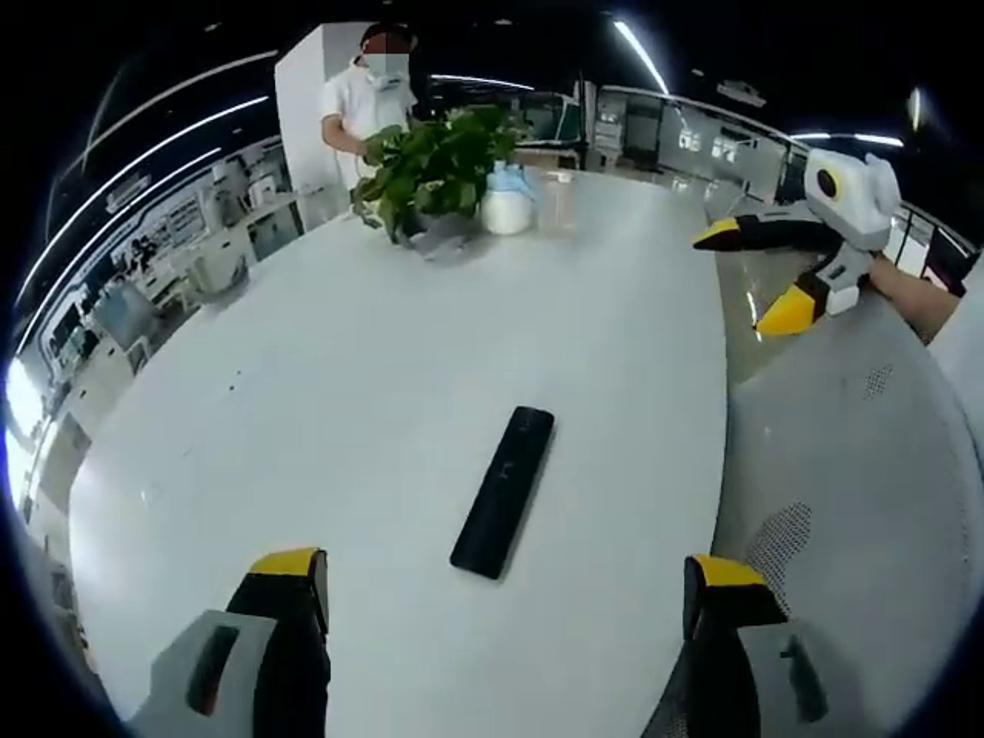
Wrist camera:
The width across the remote at (501, 491) works out to 40 mm.
In this image, the depth of the remote at (501, 491) is roughly 235 mm.
